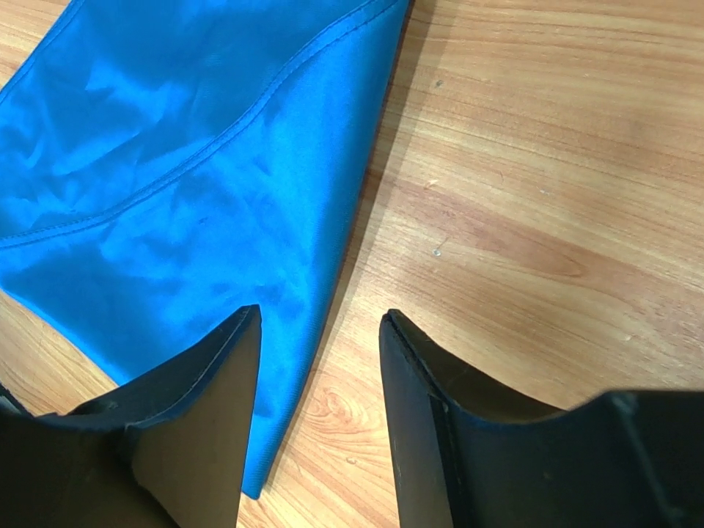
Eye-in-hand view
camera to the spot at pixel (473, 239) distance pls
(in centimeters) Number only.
18.4
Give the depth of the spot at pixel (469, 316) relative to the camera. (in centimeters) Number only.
18.7
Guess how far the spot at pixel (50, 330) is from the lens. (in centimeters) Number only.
33.2
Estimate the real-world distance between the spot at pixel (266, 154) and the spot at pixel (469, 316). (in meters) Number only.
0.113
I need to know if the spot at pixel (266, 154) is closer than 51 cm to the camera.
yes
